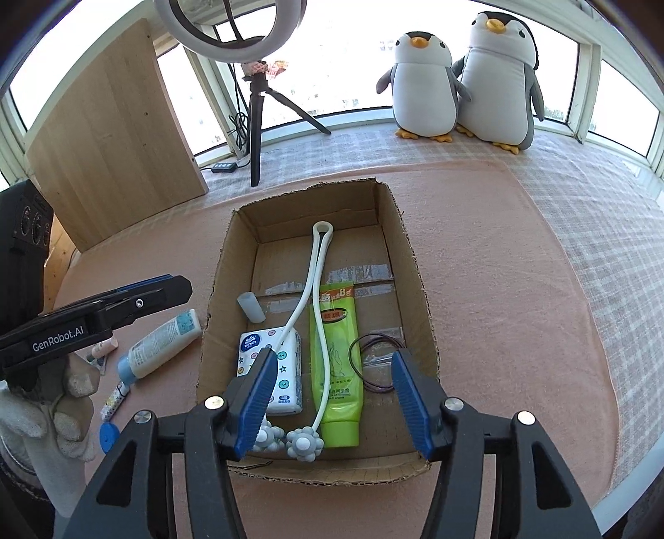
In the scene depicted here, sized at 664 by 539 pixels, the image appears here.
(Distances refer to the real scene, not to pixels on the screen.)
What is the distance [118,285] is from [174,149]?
0.269m

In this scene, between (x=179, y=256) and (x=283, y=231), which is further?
(x=179, y=256)

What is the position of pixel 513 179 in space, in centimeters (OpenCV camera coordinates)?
(28.4, -17.1, 30.5)

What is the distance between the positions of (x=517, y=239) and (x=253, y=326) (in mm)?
322

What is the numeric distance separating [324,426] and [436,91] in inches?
18.94

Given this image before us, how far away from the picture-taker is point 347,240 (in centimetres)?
28.4

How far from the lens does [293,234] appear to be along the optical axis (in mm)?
300

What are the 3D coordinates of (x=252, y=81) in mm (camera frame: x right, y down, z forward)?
(-130, -330, 296)

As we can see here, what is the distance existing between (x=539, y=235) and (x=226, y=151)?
60.7cm

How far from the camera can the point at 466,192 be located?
11.92 inches

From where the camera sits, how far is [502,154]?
344 millimetres

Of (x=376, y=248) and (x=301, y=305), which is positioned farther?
(x=376, y=248)

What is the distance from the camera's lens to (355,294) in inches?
9.80

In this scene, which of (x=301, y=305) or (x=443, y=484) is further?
(x=301, y=305)

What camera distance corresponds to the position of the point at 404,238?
0.658ft

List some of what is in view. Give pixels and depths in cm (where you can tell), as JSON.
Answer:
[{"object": "wooden board", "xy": [112, 158]}, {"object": "blue disc", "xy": [109, 435]}, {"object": "star-print tissue pack", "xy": [288, 377], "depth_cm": 18.7}, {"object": "green tube", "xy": [336, 353], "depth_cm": 20.6}, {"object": "dark hair tie", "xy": [374, 361]}, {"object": "open cardboard box", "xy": [411, 267], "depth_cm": 19.4}]

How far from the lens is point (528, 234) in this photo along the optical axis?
0.251m

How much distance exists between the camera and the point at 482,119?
1.067 feet
